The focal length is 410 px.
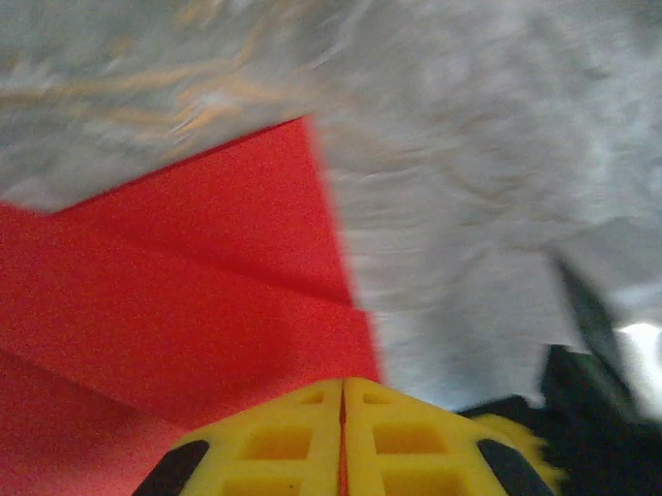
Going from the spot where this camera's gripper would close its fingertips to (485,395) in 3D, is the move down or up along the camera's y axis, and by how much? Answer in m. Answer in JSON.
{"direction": "down", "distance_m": 0.035}

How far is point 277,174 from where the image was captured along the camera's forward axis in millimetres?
97

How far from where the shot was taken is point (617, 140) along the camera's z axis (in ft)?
0.768

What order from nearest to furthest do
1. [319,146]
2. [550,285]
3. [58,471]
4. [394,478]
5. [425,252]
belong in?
[394,478], [58,471], [319,146], [425,252], [550,285]

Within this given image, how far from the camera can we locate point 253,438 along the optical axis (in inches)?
2.72

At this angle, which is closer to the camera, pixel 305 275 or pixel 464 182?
pixel 305 275

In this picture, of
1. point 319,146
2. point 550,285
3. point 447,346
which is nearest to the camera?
point 319,146

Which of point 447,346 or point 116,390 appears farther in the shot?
point 447,346

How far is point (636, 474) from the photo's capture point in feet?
0.370

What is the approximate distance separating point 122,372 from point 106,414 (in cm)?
1.0

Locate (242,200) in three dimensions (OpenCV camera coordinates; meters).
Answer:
(-0.021, -0.011, 0.093)

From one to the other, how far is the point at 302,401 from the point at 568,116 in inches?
7.27

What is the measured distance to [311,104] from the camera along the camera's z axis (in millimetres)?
100

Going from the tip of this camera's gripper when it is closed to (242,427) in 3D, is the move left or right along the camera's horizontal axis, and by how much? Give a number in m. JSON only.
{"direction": "left", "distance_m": 0.017}

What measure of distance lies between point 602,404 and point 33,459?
0.155 m

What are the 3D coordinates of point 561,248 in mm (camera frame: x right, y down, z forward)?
(66, 0, 118)

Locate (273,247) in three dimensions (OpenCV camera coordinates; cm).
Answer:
(-1.5, 0.0, 10.0)

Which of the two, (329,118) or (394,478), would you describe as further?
(329,118)

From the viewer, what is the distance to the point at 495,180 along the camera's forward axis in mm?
160

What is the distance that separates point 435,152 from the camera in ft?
0.439

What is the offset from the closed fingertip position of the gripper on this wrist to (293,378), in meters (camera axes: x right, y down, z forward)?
(-0.013, 0.000, 0.016)

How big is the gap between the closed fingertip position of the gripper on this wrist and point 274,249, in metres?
0.039

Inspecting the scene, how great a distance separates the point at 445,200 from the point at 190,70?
93 millimetres

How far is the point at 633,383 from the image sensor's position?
10.8 cm

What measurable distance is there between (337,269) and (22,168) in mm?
74

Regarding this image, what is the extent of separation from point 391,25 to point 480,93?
1.90 inches

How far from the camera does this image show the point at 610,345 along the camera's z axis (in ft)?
0.365
